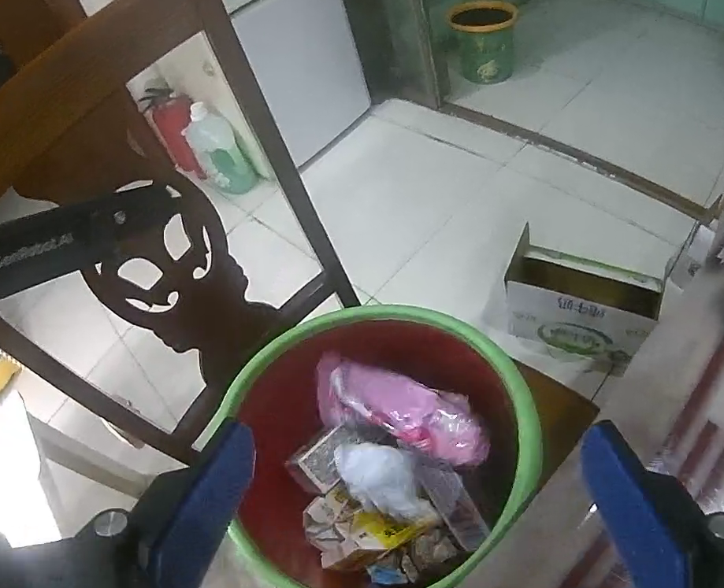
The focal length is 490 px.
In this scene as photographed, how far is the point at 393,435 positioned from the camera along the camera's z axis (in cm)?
41.0

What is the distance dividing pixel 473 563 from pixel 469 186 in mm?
1251

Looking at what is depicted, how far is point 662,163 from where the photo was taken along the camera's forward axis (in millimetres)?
1249

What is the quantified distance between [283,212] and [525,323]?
34.02 inches

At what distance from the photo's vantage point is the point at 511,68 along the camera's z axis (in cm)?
167.2

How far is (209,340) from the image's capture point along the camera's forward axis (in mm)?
581

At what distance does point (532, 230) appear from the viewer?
1.230 metres

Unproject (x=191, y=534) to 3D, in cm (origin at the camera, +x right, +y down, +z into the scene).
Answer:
(-3.5, 4.7, 8.3)

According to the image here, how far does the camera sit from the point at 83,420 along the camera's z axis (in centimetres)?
128.1

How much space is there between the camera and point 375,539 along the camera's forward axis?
387 mm

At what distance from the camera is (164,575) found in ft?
0.230

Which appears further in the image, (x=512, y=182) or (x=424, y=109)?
(x=424, y=109)

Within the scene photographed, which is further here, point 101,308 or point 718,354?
point 101,308

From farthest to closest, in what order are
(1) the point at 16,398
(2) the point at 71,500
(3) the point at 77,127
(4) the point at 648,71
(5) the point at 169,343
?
1. (4) the point at 648,71
2. (2) the point at 71,500
3. (1) the point at 16,398
4. (5) the point at 169,343
5. (3) the point at 77,127

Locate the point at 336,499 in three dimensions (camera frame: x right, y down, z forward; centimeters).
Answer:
(-2.6, 18.3, 40.6)

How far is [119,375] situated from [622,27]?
2.460 m

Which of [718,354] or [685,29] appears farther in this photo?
[685,29]

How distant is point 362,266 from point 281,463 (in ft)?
3.011

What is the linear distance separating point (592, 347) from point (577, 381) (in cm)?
8.1

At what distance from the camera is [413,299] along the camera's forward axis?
120.9 centimetres

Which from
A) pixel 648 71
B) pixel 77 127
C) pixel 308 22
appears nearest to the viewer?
pixel 77 127

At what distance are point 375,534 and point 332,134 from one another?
58.89 inches

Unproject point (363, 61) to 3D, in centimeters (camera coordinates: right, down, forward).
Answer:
(-1.1, -85.3, 164.0)
